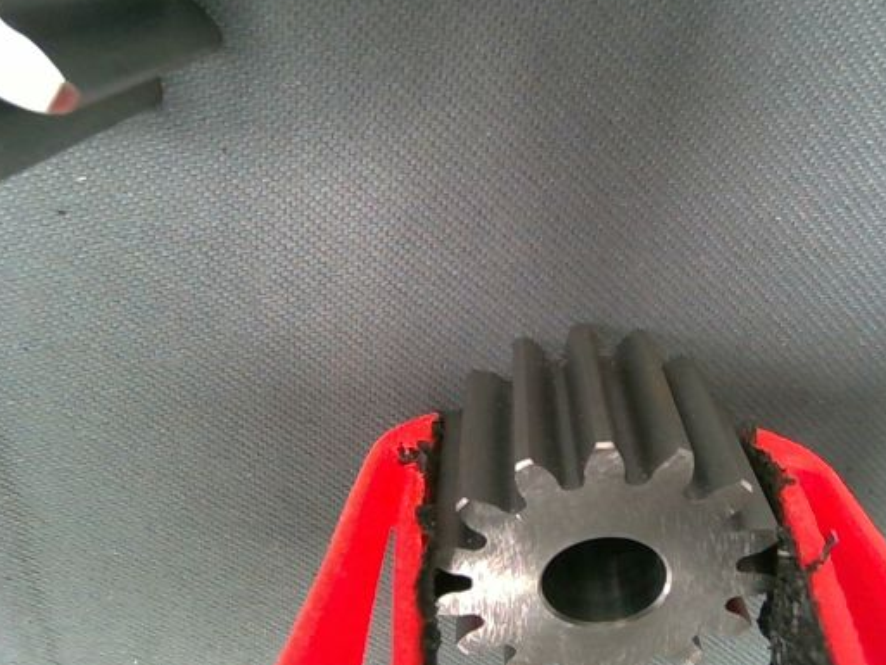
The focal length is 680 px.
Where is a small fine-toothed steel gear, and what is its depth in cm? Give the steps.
Pixel: (608, 522)
Opposite edges: (437, 501), (772, 514)
Size in the image = √((772 − 437)² + (514 − 501)²) = 335 px
Real size ≈ 3.9 cm
Depth = focal length × real size / size in the image = 680 × 3.9 / 335 = 7.9 cm
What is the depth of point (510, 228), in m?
0.09
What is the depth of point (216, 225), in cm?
8.6
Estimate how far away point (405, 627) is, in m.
0.07
